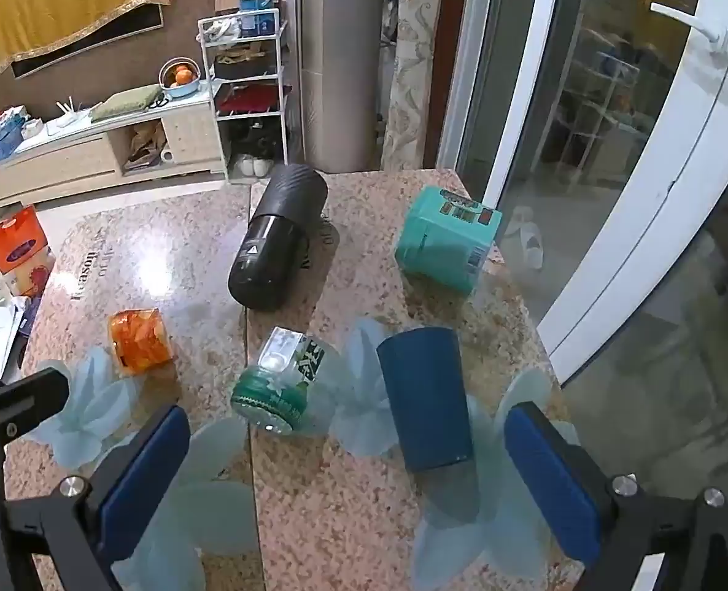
Operator: Need to know the nearer one: point (501, 351) or point (156, 334). Answer in a sentence.
Robot: The nearer to the camera, of point (501, 351) and point (156, 334), is point (156, 334).
Operator: What's the as-the-crow-flies distance from point (156, 334) to point (191, 153)? Answer in a sentence.
Robot: Measured point to point, point (156, 334) and point (191, 153) are 1668 millimeters apart.
Operator: Point (91, 65) is further than point (427, 550) by how much? Answer in a sentence.
Robot: The extra depth of point (91, 65) over point (427, 550) is 1088 millimeters.
Operator: distance camera point (364, 198)
Answer in a sentence.
Robot: The range from the camera to point (364, 198) is 543 millimeters.
Operator: Distance between point (364, 198) and point (185, 137) please
Answer in a sentence.
Robot: In the real scene, point (364, 198) and point (185, 137) are separated by 1500 millimeters, point to point.
Operator: From where this photo was taken, how far away is point (185, 137)? Answer in a sentence.
Robot: From the viewpoint of this photo, point (185, 137) is 1583 millimeters away.
